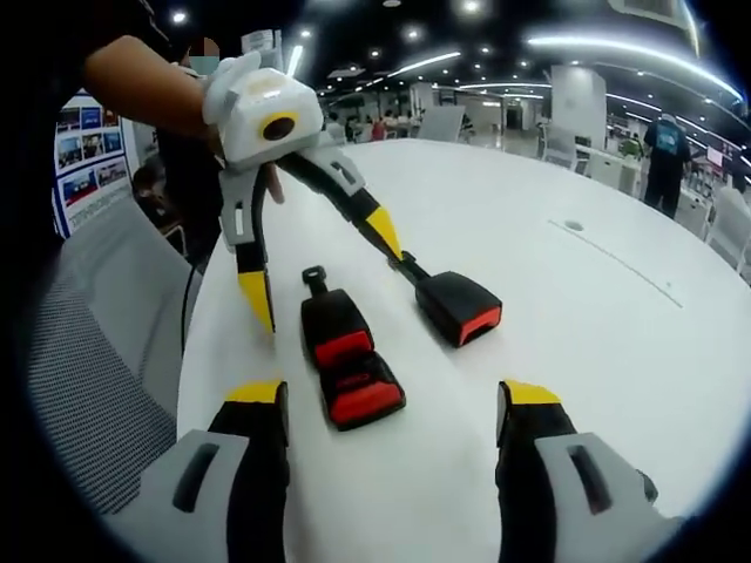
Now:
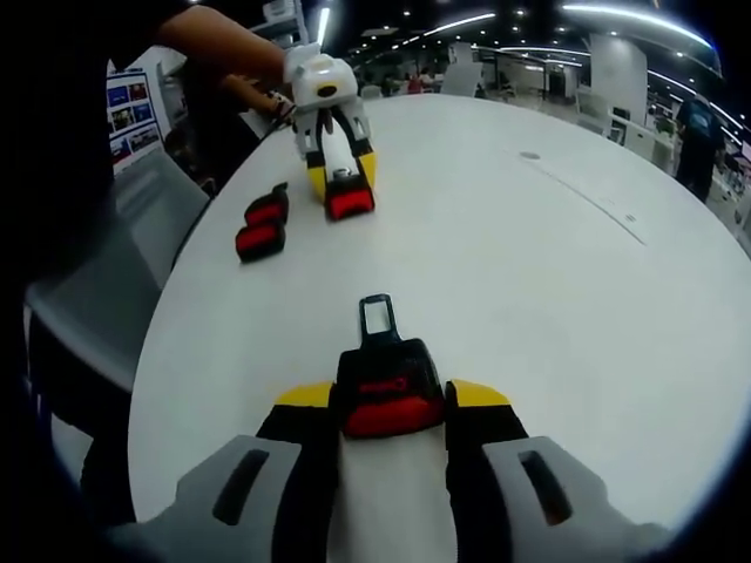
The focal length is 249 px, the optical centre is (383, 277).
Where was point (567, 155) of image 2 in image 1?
[586, 213]
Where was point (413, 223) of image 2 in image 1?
[528, 332]
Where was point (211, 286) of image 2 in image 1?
hidden
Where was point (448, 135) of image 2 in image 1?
[473, 195]
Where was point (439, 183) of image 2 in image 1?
[516, 269]
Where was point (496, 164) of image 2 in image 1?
[547, 237]
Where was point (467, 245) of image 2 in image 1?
[586, 351]
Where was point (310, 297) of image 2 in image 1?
[470, 459]
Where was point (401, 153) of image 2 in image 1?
[442, 221]
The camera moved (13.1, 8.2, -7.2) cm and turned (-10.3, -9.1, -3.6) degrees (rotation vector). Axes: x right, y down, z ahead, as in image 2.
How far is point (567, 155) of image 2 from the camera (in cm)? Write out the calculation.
Same point in image 1: (586, 213)
Lens distortion: too large to triangulate
Estimated depth ≈ 36.6 cm
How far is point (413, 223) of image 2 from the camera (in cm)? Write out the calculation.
Same point in image 1: (528, 332)
Lens distortion: too large to triangulate
Estimated depth ≈ 25.3 cm
